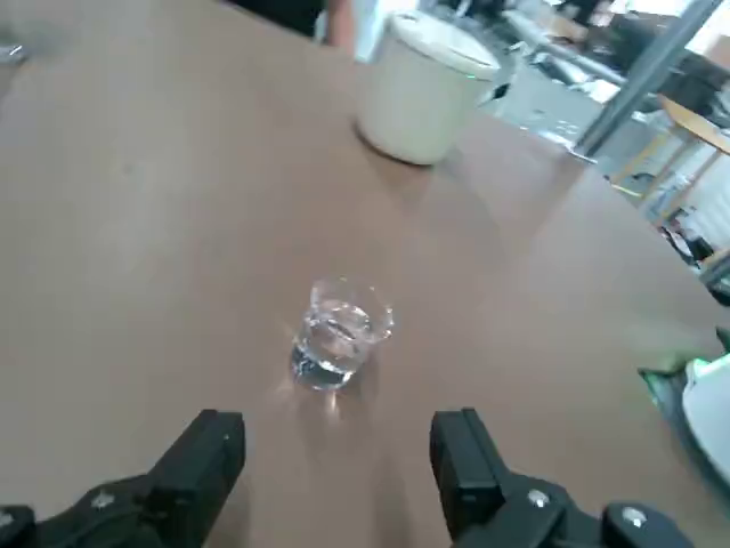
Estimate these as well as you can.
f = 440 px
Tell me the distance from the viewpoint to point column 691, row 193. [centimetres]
Point column 691, row 193 sits about 344.7 centimetres away.
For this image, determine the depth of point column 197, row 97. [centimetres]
The depth is 45.9 centimetres.
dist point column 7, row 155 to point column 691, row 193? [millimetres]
It comes to 4249 millimetres.
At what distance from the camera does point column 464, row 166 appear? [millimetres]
Approximately 617 millimetres.
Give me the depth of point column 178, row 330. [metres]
That's 0.264 metres.
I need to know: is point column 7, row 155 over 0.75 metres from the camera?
no
